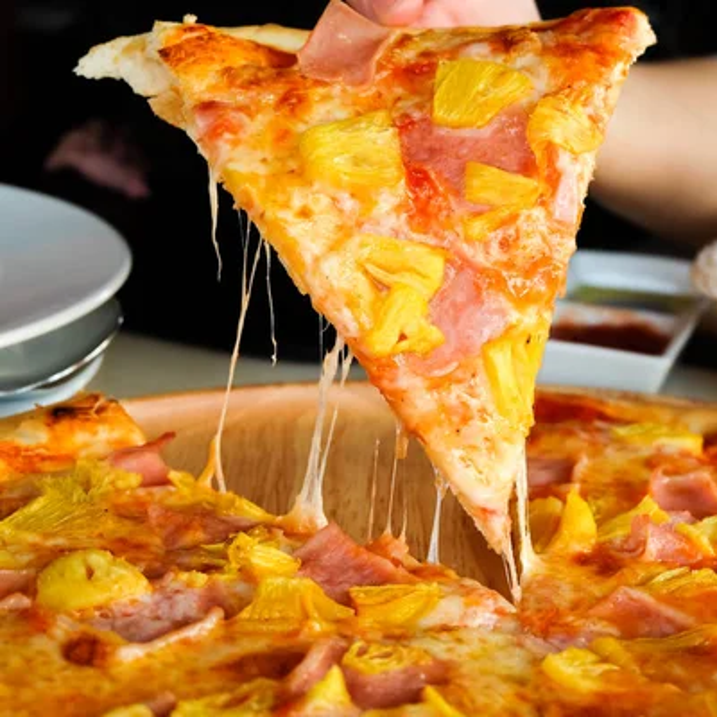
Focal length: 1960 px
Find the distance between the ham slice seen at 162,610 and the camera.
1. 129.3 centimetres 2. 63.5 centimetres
2
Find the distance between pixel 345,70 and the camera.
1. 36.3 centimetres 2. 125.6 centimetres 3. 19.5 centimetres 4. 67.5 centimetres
4
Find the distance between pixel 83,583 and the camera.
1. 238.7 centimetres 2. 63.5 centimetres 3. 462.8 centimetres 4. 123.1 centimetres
2
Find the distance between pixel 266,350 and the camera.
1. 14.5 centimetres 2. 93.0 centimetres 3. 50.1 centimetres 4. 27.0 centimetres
2
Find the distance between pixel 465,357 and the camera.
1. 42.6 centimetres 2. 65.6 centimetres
2
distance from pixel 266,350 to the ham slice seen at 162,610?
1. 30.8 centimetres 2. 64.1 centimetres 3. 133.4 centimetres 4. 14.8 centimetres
1
